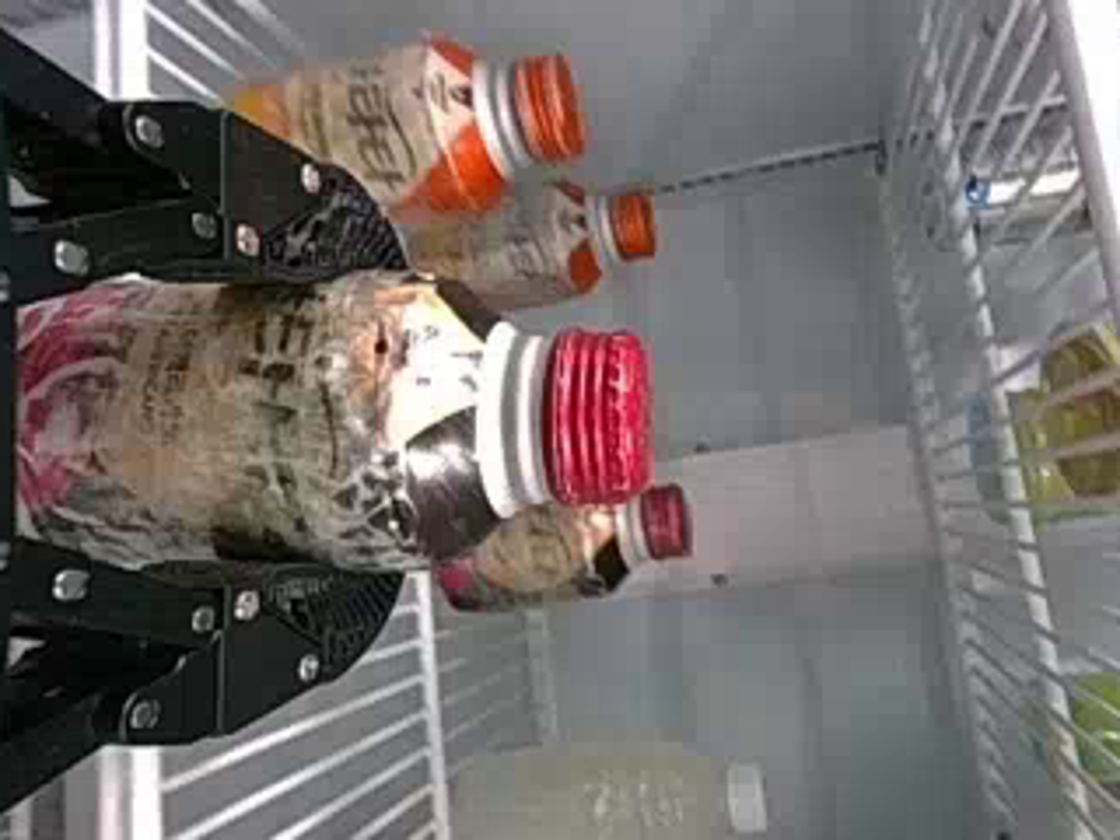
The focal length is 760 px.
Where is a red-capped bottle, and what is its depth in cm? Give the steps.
Position in the image: (561, 554)
Edge pixels: (435, 574), (690, 531)
Apparent size = sqrt((690 - 435)^2 + (574 - 531)^2) = 259 px
True size ≈ 13.2 cm
Depth = focal length * true size / apparent size = 760 * 13.2 / 259 = 38.7 cm
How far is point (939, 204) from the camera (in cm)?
38.0
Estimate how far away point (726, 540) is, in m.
0.521
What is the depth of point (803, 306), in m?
0.541
